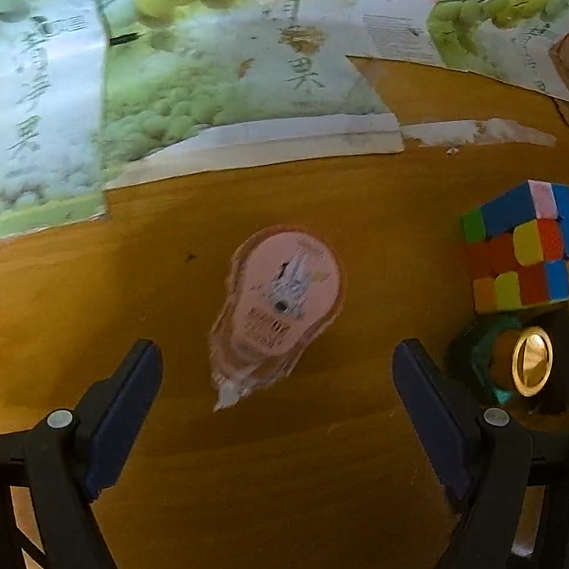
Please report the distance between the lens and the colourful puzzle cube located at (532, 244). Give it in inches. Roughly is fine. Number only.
5

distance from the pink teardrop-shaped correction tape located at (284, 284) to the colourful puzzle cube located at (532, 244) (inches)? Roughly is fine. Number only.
4

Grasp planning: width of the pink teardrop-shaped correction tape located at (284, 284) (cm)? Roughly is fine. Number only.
4

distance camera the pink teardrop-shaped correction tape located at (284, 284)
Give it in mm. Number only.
140

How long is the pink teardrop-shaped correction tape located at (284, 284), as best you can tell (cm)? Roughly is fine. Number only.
7

